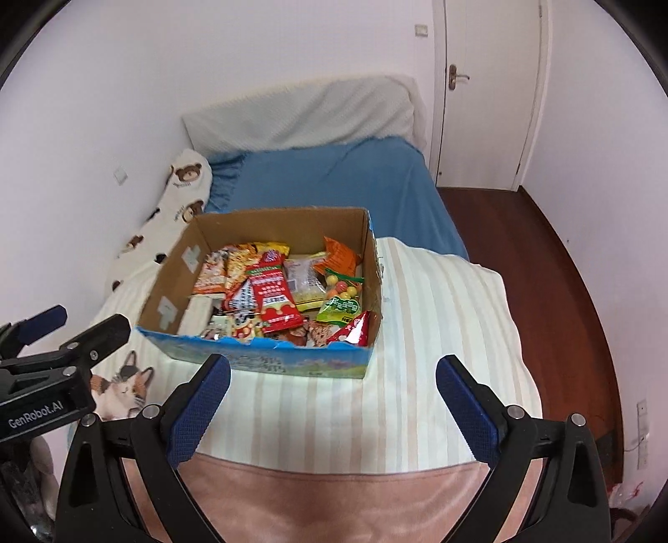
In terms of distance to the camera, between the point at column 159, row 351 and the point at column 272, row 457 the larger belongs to the point at column 159, row 351.
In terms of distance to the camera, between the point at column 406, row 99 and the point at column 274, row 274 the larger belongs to the point at column 406, row 99.
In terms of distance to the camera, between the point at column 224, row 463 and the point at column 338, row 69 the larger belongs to the point at column 338, row 69.
